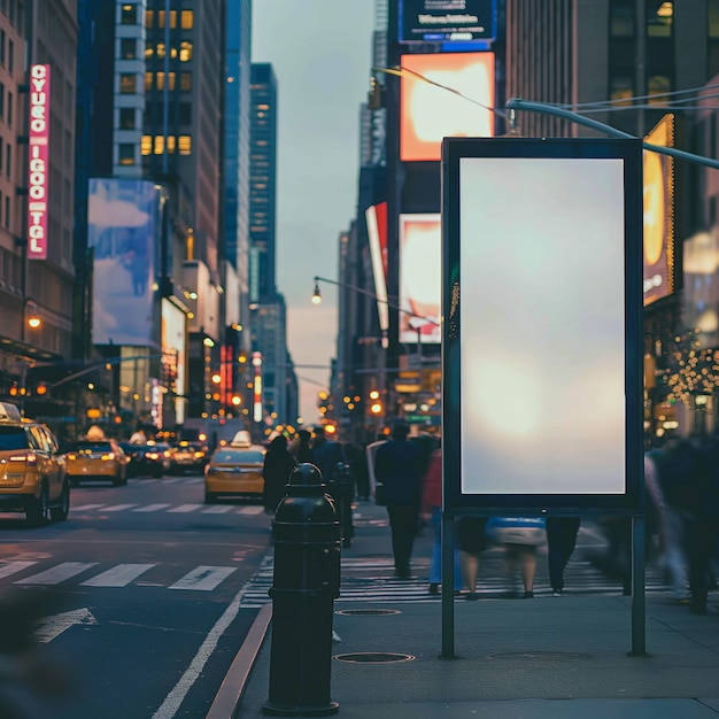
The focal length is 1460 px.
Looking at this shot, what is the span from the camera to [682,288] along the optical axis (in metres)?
61.2

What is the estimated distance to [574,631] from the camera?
12.2 m

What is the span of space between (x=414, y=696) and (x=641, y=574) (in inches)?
94.9

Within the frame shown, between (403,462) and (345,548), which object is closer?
(403,462)

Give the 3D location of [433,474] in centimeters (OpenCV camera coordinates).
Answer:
(85, 133, 1677)

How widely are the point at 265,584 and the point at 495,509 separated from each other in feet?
23.8

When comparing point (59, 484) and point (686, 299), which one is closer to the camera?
point (59, 484)

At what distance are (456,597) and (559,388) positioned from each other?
5.41 meters

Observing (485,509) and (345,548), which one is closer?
(485,509)

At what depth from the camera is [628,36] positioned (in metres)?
71.0

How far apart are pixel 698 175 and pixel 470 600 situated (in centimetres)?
4826

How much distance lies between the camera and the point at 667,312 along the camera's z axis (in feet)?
207

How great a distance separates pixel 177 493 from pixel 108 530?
1982cm

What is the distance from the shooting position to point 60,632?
12242 millimetres

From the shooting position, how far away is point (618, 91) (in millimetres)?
70500

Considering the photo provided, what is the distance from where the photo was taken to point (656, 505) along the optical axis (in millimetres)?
16609

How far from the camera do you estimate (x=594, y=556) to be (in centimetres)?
1991

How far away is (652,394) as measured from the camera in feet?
210

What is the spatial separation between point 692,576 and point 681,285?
47886 mm

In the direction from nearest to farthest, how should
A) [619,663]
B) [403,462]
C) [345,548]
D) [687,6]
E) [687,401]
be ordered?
[619,663] → [403,462] → [345,548] → [687,401] → [687,6]

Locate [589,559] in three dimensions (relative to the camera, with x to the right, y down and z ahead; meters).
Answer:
(3.19, 2.77, 20.20)

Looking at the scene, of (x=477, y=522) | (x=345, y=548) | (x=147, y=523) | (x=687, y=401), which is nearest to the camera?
(x=477, y=522)

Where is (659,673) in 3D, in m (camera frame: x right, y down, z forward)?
(2.01, 2.11, 9.79)
